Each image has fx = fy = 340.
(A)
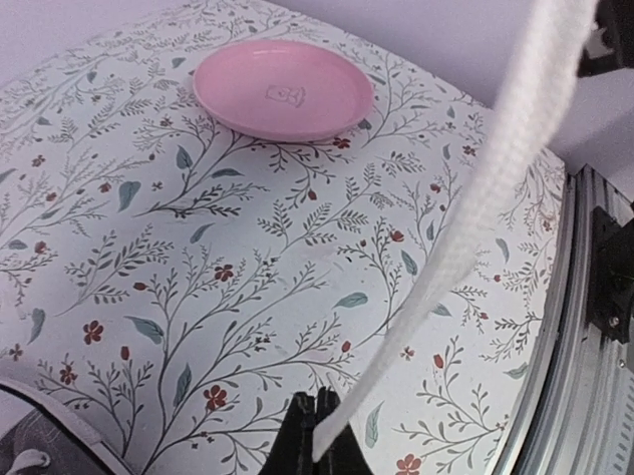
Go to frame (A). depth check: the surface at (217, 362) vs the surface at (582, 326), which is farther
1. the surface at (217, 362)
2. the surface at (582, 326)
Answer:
2
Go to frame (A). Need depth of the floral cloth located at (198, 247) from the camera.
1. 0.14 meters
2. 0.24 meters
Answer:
2
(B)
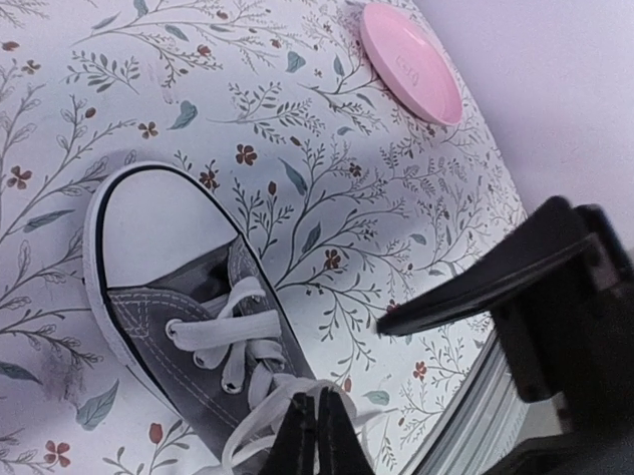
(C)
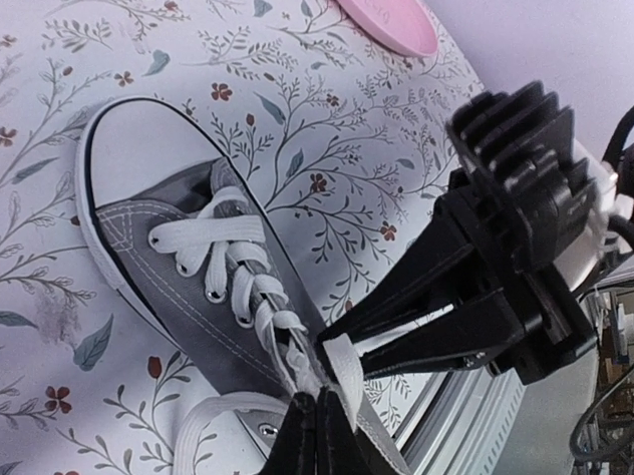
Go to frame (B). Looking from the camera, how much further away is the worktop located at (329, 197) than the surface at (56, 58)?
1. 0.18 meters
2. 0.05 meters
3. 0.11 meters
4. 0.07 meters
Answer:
3
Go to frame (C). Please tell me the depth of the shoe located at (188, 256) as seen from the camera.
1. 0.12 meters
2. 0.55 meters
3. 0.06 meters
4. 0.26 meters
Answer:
1
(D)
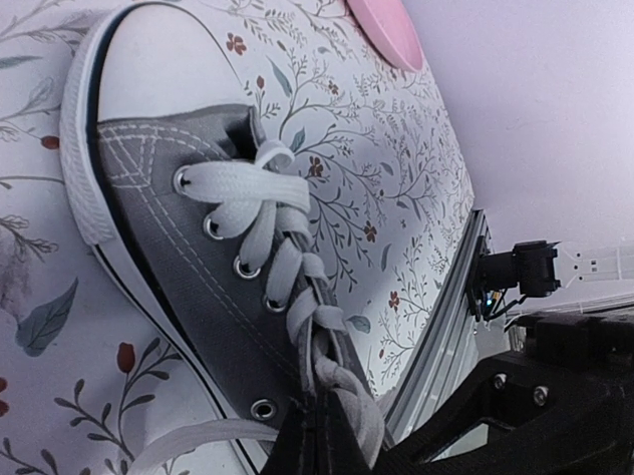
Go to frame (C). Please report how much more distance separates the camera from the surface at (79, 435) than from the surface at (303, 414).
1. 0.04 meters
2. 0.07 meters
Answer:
1
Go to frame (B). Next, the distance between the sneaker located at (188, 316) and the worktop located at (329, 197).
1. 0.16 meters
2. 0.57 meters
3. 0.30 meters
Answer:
1
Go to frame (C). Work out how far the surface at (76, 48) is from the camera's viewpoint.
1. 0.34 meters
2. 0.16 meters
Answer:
2
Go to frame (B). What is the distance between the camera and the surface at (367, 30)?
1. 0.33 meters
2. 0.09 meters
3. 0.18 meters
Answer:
1
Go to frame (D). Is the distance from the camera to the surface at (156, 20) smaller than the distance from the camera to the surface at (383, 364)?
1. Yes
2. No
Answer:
1
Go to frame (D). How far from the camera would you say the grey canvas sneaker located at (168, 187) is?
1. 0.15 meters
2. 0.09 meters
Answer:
2
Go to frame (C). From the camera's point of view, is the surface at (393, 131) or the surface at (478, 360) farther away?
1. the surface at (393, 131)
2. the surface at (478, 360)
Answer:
1
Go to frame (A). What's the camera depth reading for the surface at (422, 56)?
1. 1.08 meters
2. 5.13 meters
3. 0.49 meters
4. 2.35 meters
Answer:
3
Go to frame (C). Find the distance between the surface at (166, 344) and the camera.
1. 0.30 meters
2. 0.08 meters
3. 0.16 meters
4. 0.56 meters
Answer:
3
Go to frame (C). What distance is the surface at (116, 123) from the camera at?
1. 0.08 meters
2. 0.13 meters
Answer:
2
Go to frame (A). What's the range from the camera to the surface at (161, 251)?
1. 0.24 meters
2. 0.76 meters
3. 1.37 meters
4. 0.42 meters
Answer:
1
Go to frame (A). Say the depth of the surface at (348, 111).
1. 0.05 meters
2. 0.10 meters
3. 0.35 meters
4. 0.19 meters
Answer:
3
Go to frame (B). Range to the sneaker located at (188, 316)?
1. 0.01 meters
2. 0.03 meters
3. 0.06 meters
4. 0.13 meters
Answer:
4
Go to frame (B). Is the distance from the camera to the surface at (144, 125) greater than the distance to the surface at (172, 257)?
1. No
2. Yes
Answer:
2
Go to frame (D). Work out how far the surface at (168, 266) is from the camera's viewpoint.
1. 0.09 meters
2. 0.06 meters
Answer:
1
